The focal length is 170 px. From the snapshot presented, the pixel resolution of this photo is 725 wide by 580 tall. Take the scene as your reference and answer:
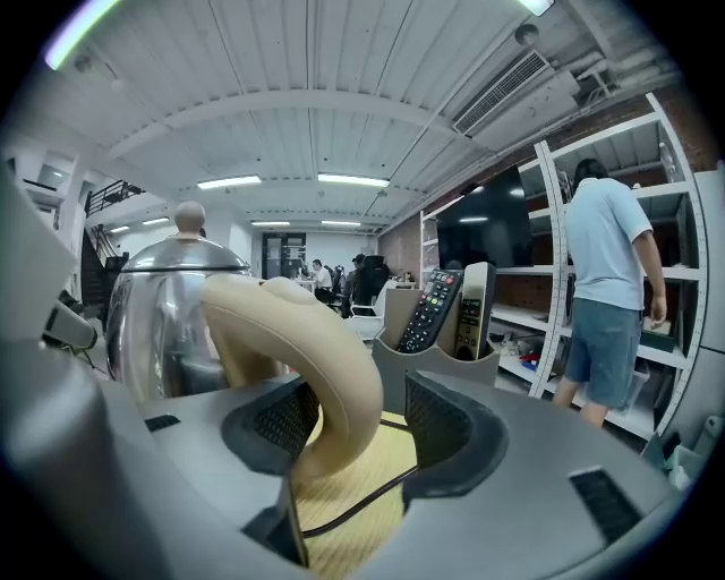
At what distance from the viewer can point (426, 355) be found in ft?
0.624

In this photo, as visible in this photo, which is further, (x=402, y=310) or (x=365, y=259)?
(x=365, y=259)

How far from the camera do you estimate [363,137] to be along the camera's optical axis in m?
1.986

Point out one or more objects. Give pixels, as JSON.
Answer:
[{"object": "handle", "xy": [307, 339]}, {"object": "person", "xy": [606, 295]}]

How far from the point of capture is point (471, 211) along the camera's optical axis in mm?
1344

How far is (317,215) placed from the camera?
5.007 meters

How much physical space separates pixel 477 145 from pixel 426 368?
3.075 m

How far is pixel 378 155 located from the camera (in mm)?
2400

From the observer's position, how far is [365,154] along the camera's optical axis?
237.9 centimetres

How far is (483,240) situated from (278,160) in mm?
3248

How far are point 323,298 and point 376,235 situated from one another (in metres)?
3.102

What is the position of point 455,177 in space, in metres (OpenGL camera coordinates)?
(1.617, 1.841, -2.382)

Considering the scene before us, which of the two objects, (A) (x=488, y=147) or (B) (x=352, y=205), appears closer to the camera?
(A) (x=488, y=147)

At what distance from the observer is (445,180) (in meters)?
2.916

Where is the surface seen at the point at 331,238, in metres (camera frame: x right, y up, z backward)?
(-0.955, 1.562, -5.448)

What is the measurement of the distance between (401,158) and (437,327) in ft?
10.418

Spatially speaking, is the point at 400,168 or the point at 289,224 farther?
the point at 289,224

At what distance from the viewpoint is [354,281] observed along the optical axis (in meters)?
2.131
